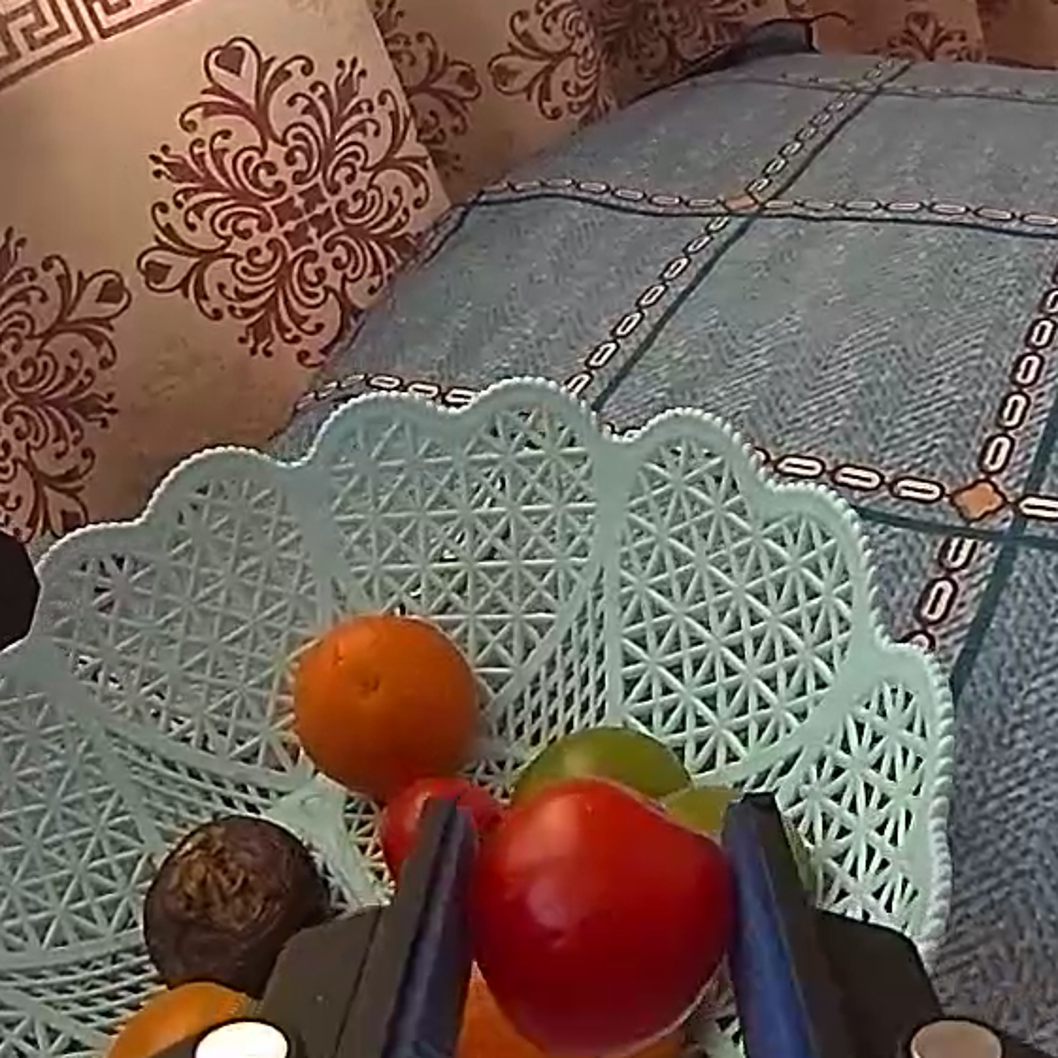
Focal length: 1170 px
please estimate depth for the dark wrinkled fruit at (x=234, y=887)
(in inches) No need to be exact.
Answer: about 8 in
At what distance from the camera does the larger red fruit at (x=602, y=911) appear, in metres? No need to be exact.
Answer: about 0.11 m
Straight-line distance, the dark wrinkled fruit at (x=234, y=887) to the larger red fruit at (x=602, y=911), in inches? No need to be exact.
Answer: about 5 in
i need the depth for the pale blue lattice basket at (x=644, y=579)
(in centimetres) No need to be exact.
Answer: about 24 cm
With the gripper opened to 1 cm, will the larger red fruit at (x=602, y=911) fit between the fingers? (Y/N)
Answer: N
